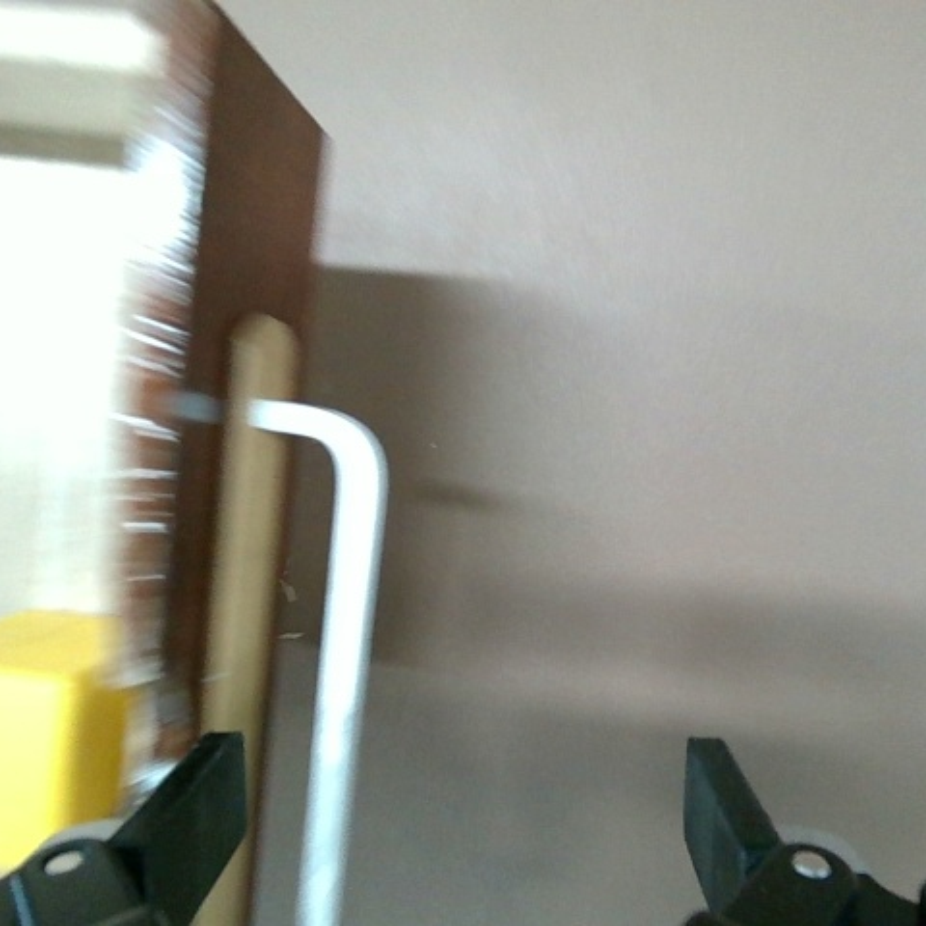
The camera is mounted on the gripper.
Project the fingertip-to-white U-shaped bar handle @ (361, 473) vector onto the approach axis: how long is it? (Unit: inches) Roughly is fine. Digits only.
1
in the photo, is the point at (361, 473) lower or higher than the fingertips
higher
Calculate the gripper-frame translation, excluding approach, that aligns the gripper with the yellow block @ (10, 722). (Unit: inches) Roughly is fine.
left: 4 and up: 0
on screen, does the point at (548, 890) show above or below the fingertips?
below
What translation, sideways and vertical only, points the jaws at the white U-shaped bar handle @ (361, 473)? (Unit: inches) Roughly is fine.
left: 1 and up: 2
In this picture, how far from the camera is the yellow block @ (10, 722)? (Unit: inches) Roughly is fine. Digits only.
7
